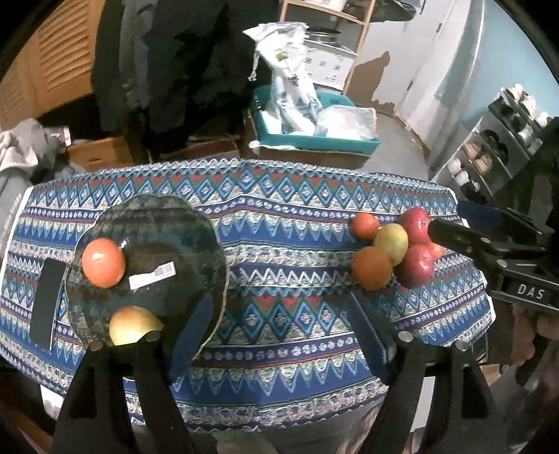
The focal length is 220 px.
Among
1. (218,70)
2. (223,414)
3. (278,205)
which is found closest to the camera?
(223,414)

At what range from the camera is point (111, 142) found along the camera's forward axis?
549mm

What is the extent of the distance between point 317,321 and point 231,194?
222 mm

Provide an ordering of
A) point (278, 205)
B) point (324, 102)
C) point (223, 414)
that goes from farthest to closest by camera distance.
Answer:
point (324, 102)
point (278, 205)
point (223, 414)

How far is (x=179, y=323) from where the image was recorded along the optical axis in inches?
3.16

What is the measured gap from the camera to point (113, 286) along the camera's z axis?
238mm

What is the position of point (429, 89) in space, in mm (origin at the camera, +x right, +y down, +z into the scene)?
(1228, -1189, 1100)

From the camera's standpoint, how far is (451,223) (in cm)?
11.3

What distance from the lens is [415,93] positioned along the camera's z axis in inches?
48.86

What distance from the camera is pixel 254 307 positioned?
24.0 cm

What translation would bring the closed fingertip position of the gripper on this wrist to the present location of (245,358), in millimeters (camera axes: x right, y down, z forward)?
(-37, 105, 82)

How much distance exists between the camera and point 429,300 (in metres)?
0.319

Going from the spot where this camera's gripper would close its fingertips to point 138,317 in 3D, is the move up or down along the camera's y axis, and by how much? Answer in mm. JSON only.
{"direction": "down", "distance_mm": 51}

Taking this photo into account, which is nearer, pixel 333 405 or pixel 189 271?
pixel 333 405

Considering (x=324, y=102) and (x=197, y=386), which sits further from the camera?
(x=324, y=102)

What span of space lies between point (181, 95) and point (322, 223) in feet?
1.520

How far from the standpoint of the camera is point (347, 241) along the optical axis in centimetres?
34.4

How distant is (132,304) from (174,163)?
0.244m

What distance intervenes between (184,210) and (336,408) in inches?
12.76

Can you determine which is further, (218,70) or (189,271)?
(218,70)

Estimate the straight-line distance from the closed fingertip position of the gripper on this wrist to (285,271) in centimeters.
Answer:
15.1

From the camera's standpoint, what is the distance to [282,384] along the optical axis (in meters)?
0.201

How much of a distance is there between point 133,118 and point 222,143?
1.109ft

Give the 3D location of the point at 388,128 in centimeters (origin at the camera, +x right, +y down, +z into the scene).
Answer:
(88.6, -85.9, 139.7)

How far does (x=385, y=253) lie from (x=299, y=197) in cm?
16.4

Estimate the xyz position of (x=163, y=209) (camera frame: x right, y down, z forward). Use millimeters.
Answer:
(-161, -37, 270)

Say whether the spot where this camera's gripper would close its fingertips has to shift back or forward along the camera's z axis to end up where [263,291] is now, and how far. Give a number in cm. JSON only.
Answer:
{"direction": "forward", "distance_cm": 12.2}
